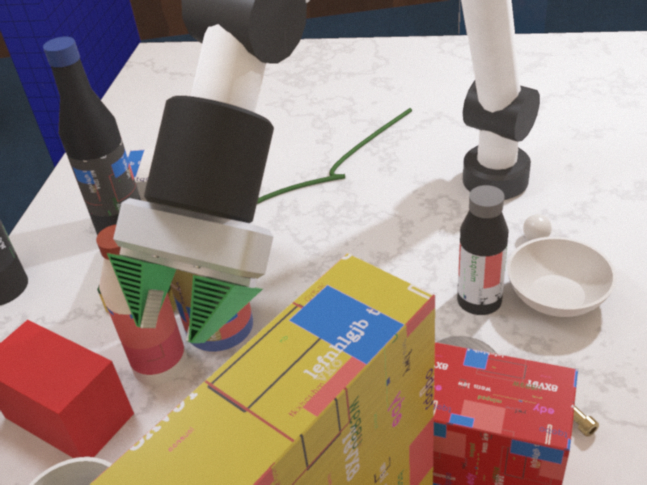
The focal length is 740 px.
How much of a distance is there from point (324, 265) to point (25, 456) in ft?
1.109

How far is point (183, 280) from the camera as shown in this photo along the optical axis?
65.1cm

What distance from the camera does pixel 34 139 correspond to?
2.752m

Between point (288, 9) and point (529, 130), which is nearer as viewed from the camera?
point (288, 9)

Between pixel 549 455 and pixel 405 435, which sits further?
pixel 549 455

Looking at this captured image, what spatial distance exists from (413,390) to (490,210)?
30.8cm

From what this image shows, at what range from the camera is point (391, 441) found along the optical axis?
36.8 cm

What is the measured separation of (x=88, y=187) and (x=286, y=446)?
579 mm

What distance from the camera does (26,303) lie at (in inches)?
30.89

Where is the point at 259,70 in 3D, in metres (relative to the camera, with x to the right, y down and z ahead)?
(-0.043, -0.115, 0.496)

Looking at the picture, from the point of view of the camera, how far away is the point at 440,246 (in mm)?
795

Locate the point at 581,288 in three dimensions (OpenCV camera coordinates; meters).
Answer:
(0.252, 0.045, 0.725)

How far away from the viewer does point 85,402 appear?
0.601 metres

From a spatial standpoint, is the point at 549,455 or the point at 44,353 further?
the point at 44,353

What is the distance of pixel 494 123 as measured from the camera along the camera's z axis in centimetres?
78.5

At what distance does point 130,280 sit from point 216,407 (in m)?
0.227

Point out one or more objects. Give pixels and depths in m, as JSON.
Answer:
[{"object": "ball", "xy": [537, 227], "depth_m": 0.767}, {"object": "block", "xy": [61, 390], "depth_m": 0.595}, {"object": "bottle", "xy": [90, 137], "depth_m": 0.757}]

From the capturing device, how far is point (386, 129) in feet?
3.203
